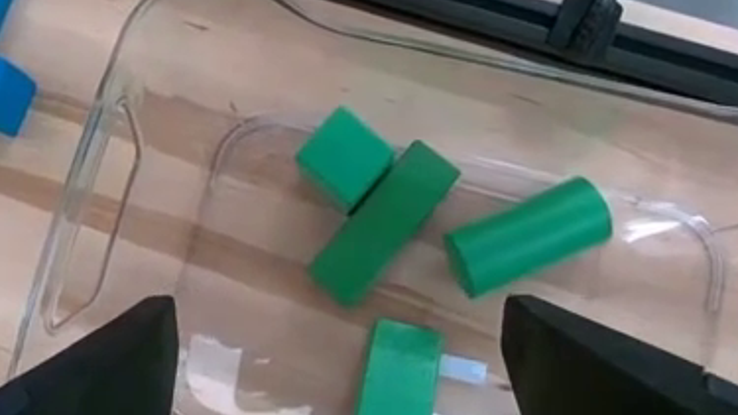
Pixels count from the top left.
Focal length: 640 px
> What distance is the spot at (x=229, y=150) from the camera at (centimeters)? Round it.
Close to 30 cm.
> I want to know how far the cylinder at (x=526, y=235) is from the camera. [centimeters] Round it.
Looks like 27 cm.
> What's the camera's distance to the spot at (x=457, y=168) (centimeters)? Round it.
Approximately 30 cm.
